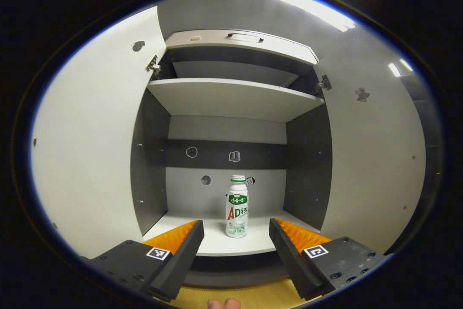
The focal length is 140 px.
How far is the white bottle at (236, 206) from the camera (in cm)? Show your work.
Physical span ≈ 6.1 cm
Edge pixels: (225, 206), (248, 206)
Span in pixels = 248 − 225 = 23 px
Depth = focal length × physical span ÷ span in pixels = 140 × 6.1 ÷ 23 = 37.1 cm
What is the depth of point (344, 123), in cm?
25.5
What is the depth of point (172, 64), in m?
0.34
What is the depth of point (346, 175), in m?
0.25
